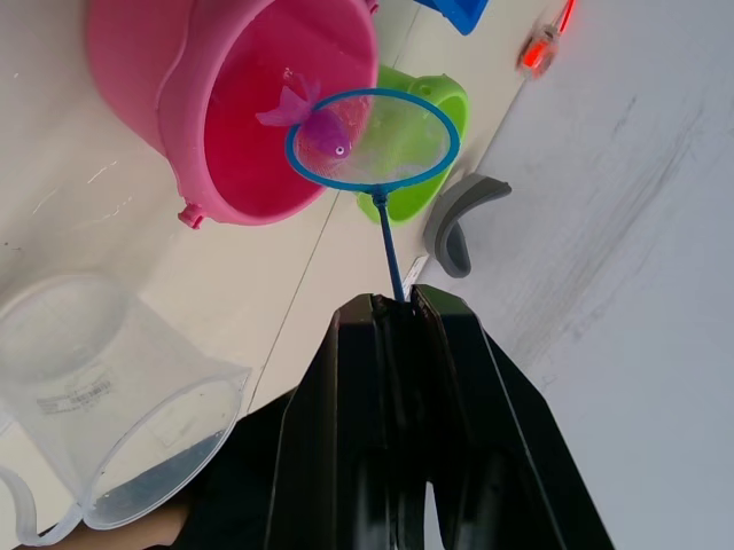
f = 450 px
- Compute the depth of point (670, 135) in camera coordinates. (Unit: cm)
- That's 58.9 centimeters.
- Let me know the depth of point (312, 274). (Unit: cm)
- Depth: 45.0 centimeters.
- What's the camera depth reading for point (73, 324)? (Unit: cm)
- 23.9 centimeters or so.
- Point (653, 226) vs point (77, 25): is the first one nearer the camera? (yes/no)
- No.
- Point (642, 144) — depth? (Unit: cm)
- I'd say 60.8 centimeters.
